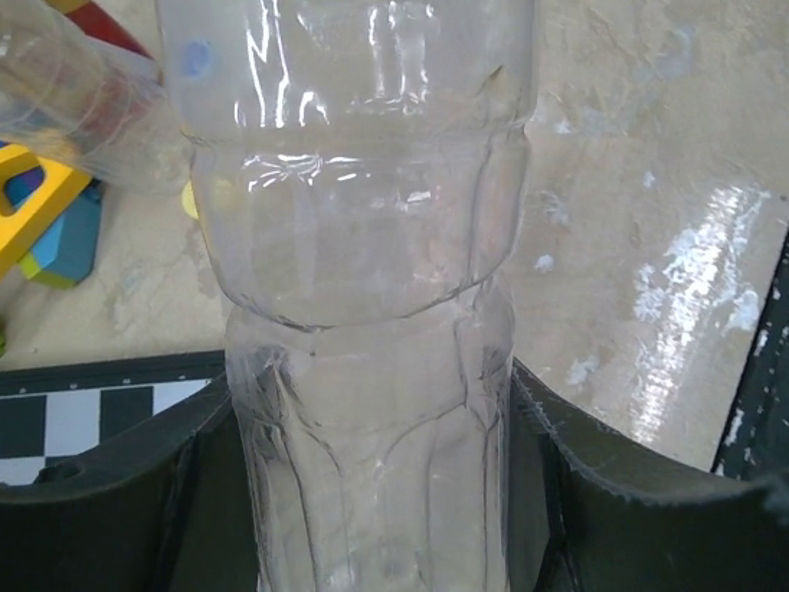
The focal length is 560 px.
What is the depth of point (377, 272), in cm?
7.8
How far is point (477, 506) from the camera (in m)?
0.10
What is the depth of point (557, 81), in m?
0.32
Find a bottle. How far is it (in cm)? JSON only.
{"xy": [30, 82], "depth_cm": 22.8}
